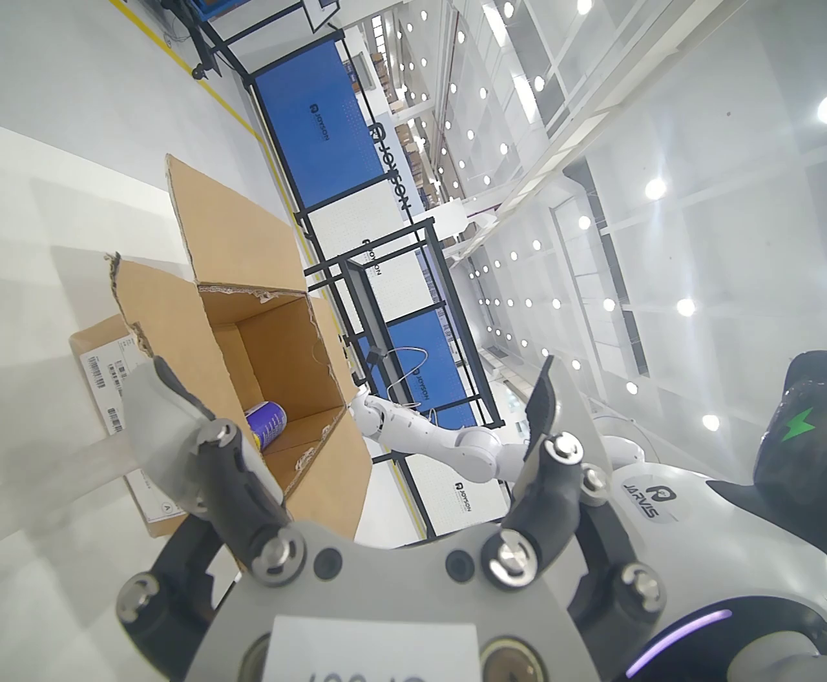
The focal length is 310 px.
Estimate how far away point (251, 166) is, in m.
2.552
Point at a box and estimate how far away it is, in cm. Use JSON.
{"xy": [270, 362], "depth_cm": 59.1}
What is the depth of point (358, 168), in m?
3.095
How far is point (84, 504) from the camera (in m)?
0.257
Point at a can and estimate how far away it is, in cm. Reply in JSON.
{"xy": [267, 421], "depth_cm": 48.4}
